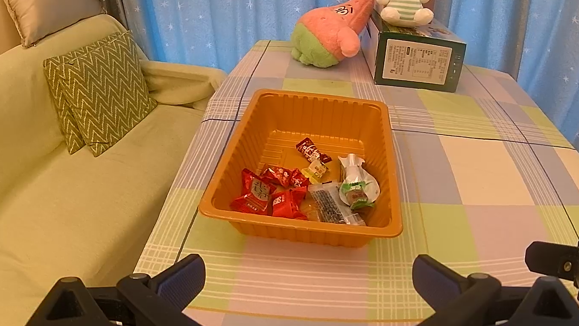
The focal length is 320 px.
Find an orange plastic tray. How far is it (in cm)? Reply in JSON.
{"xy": [342, 126], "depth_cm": 52.0}
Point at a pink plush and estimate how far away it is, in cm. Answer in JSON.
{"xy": [326, 33], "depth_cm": 67.0}
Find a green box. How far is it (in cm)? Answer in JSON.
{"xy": [425, 57], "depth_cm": 63.3}
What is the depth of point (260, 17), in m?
1.05
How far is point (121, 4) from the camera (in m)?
1.11
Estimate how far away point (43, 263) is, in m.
0.64
